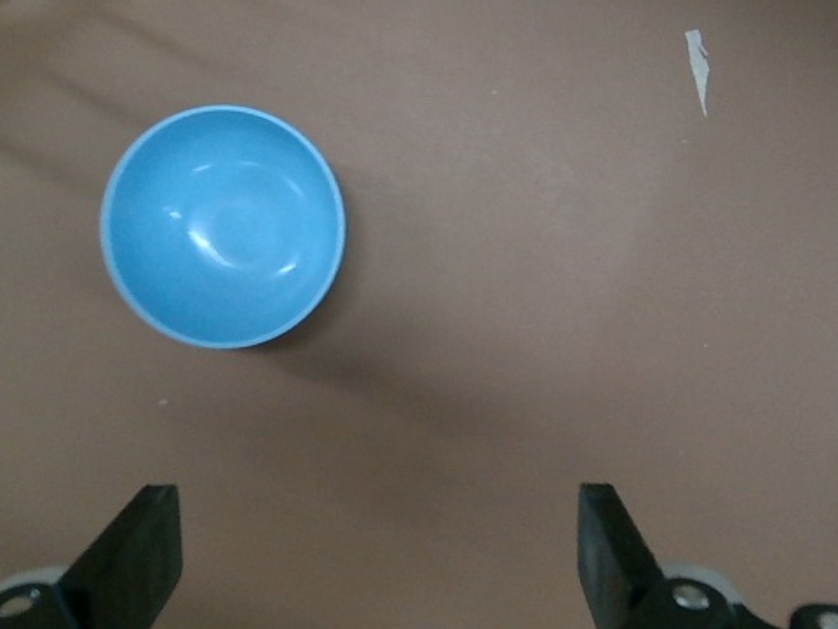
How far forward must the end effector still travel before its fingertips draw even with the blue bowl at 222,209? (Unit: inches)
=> 10.0 in.
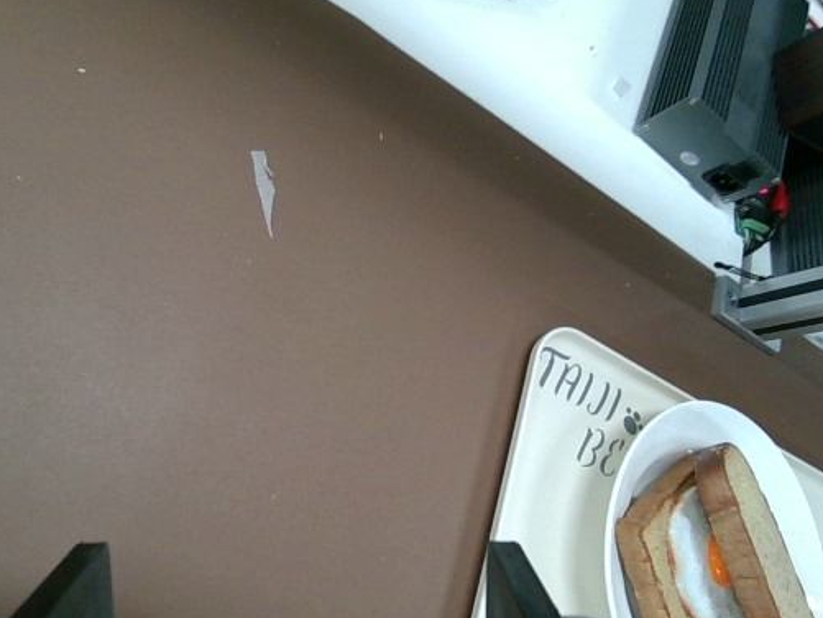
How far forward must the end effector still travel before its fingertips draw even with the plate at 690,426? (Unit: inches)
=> 11.4 in.
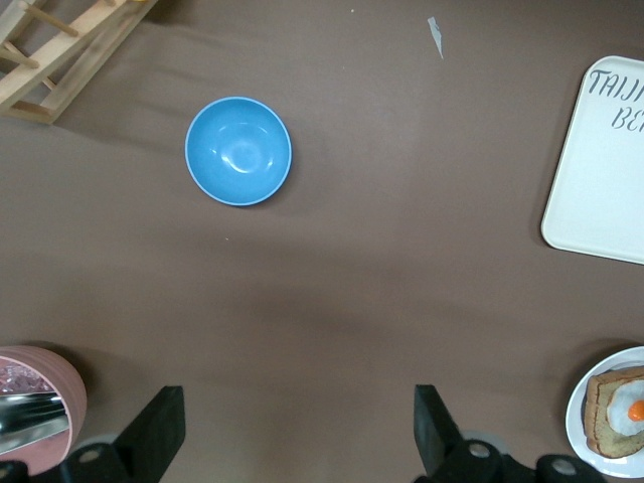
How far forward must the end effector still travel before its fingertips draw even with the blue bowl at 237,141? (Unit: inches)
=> 14.9 in.
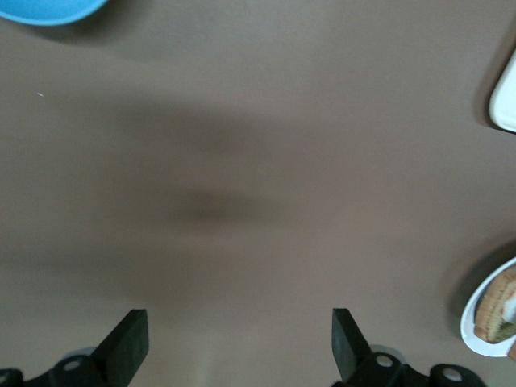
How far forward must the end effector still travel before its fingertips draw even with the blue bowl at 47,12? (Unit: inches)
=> 3.1 in.
